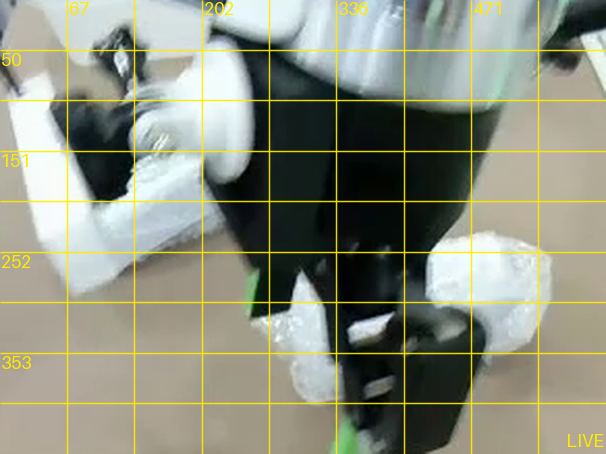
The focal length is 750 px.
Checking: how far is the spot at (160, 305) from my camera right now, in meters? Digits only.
0.542
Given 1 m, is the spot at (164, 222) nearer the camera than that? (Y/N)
Y
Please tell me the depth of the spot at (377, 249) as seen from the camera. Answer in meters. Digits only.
0.242
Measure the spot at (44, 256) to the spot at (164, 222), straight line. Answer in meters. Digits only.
0.116
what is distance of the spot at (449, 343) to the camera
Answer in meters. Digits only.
0.231
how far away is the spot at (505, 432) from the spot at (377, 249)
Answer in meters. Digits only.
0.276
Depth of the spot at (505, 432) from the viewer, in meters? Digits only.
0.464
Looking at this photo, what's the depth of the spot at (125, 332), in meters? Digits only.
0.531
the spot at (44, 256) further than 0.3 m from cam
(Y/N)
Y
